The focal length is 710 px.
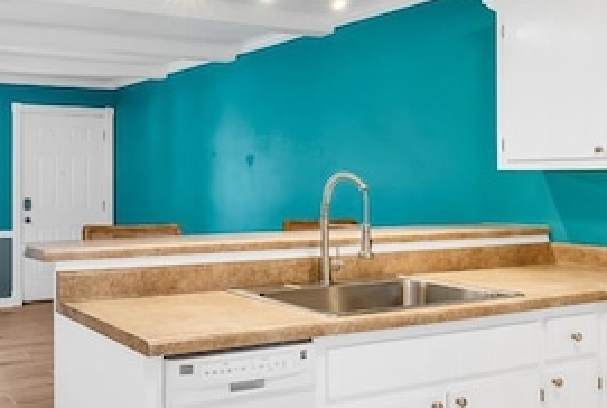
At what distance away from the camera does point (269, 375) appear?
2.00 m

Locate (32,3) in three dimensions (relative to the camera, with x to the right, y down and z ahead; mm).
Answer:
(-1568, -1171, 3833)

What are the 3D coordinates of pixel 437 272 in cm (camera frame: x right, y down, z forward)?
(56, 29, 335)

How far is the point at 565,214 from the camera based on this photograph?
3837mm

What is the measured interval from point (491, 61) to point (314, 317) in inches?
93.5

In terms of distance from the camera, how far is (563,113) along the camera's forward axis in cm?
339

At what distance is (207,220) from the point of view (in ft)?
20.7

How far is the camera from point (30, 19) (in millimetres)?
4470

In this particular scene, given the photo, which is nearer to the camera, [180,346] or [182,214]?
[180,346]

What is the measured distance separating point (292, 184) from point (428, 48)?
1.52 meters

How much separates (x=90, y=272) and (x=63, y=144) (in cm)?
536

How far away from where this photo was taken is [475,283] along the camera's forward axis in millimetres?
3072

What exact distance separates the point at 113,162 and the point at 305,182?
3163 mm

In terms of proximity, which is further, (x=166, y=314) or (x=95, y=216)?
(x=95, y=216)

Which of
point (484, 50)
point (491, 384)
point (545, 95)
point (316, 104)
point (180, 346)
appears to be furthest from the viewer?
point (316, 104)

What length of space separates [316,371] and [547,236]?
212 cm

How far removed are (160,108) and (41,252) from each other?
4845mm

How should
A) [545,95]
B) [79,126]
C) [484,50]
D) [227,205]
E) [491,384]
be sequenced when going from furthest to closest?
[79,126] → [227,205] → [484,50] → [545,95] → [491,384]

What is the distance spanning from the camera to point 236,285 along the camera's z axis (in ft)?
8.65

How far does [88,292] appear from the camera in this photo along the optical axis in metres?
2.24

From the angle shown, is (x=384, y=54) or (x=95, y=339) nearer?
(x=95, y=339)

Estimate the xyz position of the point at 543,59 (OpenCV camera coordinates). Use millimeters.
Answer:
(1027, -653, 3444)

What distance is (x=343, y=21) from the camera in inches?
192
